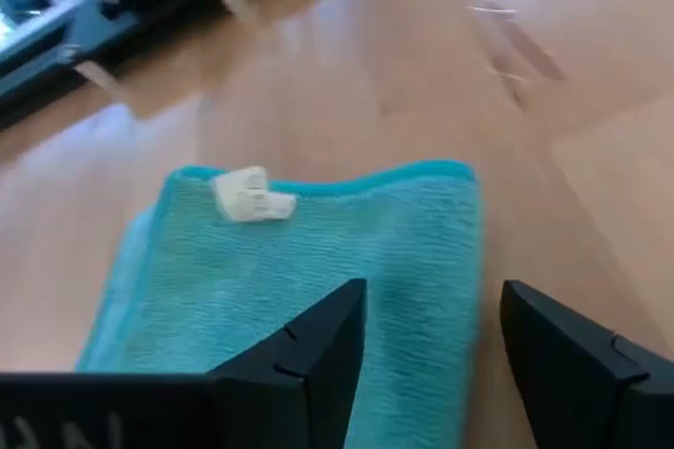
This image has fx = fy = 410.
Operator: To group a napkin with the light teal microfiber towel located at <215, 278>, which side of the photo, right or left, should it be placed on?
Robot: left
Operator: Hit the light teal microfiber towel located at <215, 278> from its left side, as seen in the image: would it move toward the picture's middle?
Robot: yes
